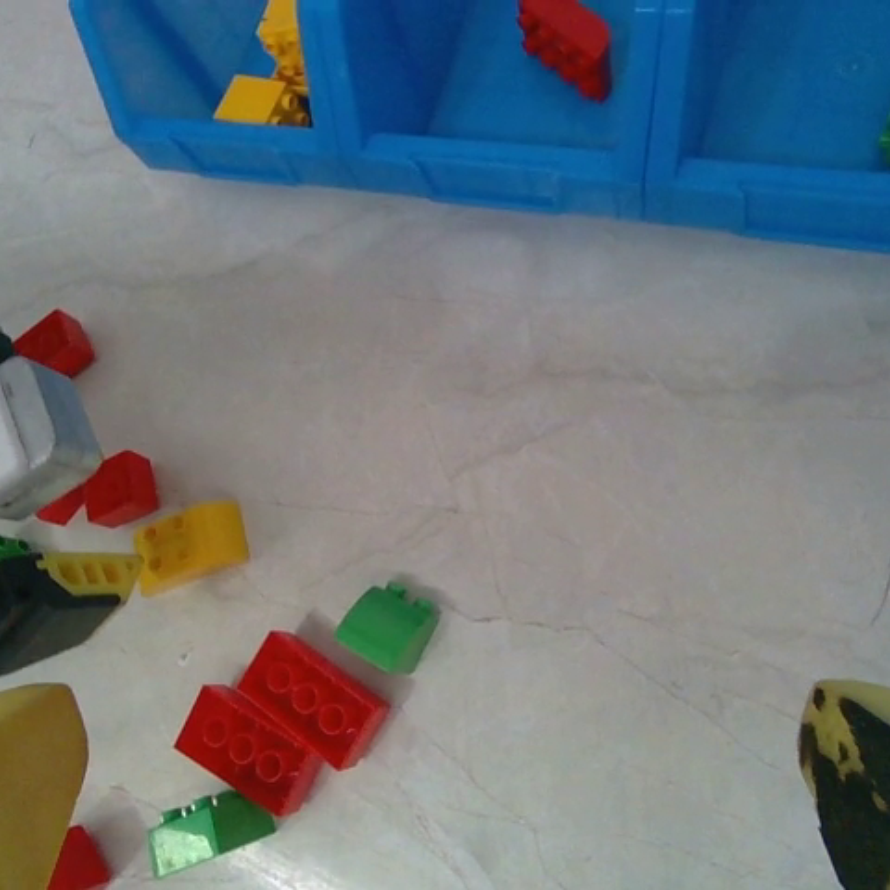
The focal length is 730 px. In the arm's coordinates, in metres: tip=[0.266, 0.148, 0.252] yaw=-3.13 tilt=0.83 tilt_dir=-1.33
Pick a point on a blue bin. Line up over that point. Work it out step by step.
Blue bin: at (764, 147)
Spot straight below the gripper: (580, 711)
Gap right in the picture ≈ 0.112 m
Gap up in the picture ≈ 0.263 m
Picture right, in the arm's axes = (cos(yaw), sin(yaw)) = (cos(-3.13), sin(-3.13)) = (-1.000, -0.012)
Picture up, in the arm's axes = (-sin(yaw), cos(yaw)) = (0.012, -1.000)
Move = gap right × picture right + gap up × picture up = 0.112 × (-1.000, -0.012) + 0.263 × (0.012, -1.000) = (-0.109, -0.264) m
Target = tip + move = (0.266, 0.148) + (-0.109, -0.264) = (0.157, -0.116) m
Length of the move = √((-0.109)² + (-0.264)²) = 0.286 m
Lined up before moving (within 0.02 m)? 0.286 ≥ 0.02, so no
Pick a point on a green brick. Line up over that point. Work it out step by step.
Green brick: at (197, 833)
Spot straight below the gripper: (580, 711)
Gap right in the picture ≈ -0.155 m
Gap up in the picture ≈ -0.046 m
Picture right, in the arm's axes = (cos(yaw), sin(yaw)) = (cos(-3.13), sin(-3.13)) = (-1.000, -0.012)
Picture up, in the arm's axes = (-sin(yaw), cos(yaw)) = (0.012, -1.000)
Move = gap right × picture right + gap up × picture up = -0.155 × (-1.000, -0.012) + (-0.046) × (0.012, -1.000) = (0.154, 0.048) m
Target = tip + move = (0.266, 0.148) + (0.154, 0.048) = (0.420, 0.196) m
Length of the move = √(0.154² + 0.048²) = 0.161 m
Lined up before moving (within 0.02 m)? 0.161 ≥ 0.02, so no
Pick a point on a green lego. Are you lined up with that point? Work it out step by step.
Green lego: at (386, 629)
Spot straight below the gripper: (580, 711)
Gap right in the picture ≈ -0.080 m
Gap up in the picture ≈ 0.035 m
Picture right, in the arm's axes = (cos(yaw), sin(yaw)) = (cos(-3.13), sin(-3.13)) = (-1.000, -0.012)
Picture up, in the arm's axes = (-sin(yaw), cos(yaw)) = (0.012, -1.000)
Move = gap right × picture right + gap up × picture up = -0.080 × (-1.000, -0.012) + 0.035 × (0.012, -1.000) = (0.080, -0.034) m
Target = tip + move = (0.266, 0.148) + (0.080, -0.034) = (0.346, 0.114) m
Length of the move = √(0.080² + (-0.034)²) = 0.087 m
Lined up (within 0.02 m)? 0.087 ≥ 0.02, so no
